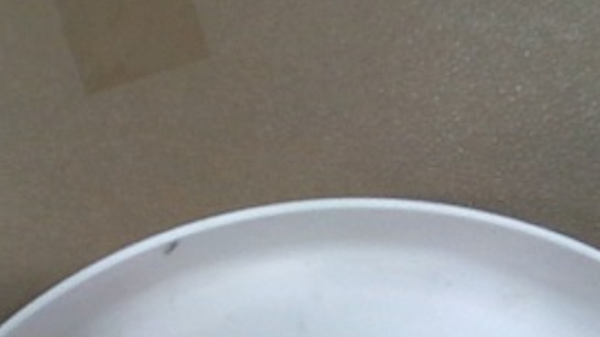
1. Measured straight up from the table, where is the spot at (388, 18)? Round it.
0.00m
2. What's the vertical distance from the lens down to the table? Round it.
0.16m
